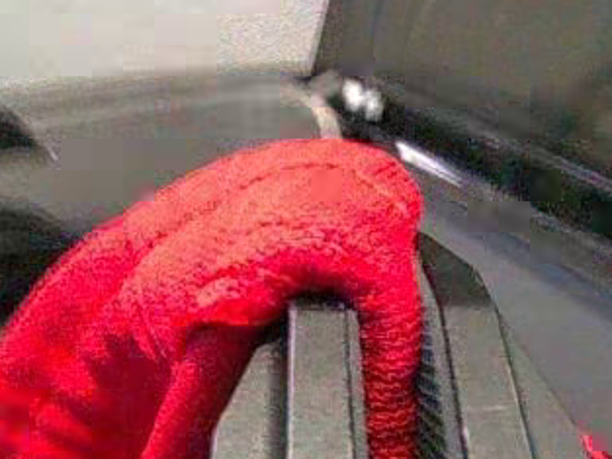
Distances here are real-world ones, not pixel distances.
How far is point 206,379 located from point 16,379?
0.129 ft

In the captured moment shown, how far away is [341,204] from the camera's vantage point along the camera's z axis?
0.086 m

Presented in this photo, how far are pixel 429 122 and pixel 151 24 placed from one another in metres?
0.246

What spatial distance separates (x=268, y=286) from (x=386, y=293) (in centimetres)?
1.2

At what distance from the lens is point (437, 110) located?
15.99 inches

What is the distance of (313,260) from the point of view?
0.079m

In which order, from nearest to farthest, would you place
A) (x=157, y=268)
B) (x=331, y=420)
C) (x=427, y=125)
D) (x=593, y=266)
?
(x=331, y=420) → (x=157, y=268) → (x=593, y=266) → (x=427, y=125)

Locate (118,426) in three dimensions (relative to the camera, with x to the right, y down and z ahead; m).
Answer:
(-0.024, 0.025, 0.102)

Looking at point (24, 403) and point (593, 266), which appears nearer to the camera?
point (24, 403)

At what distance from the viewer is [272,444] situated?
0.070 metres

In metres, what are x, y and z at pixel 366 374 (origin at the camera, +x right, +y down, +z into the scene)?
(0.006, 0.015, 0.081)

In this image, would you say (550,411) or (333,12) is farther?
(333,12)

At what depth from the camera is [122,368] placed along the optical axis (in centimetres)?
9.8

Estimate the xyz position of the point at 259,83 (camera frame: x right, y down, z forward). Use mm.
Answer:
(-26, -81, 430)

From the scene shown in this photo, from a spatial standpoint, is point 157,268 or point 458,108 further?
point 458,108

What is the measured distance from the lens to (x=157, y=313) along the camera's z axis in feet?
0.287

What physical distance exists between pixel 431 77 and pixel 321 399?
36.6 centimetres

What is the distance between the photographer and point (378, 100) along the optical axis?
1.376 ft

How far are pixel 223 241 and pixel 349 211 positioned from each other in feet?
0.046

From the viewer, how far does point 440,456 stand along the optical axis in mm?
73

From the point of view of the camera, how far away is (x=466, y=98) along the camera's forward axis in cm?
40.3

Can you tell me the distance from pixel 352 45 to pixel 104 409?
14.97 inches

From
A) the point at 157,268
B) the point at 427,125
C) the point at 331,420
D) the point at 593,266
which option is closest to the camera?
the point at 331,420
